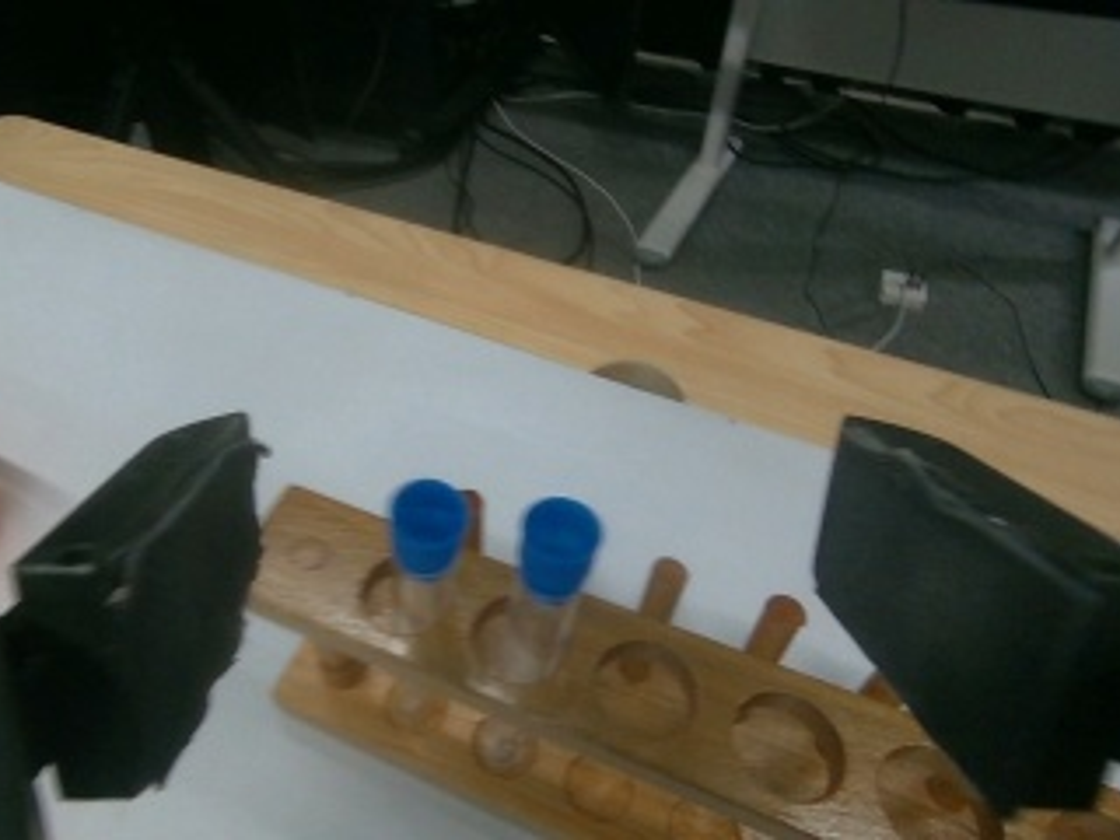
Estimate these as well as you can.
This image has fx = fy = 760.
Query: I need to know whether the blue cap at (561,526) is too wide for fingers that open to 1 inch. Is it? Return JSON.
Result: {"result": false}
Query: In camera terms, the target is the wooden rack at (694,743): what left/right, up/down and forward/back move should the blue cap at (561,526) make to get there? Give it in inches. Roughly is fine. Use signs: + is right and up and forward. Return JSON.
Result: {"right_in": 1, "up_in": -2, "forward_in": 0}
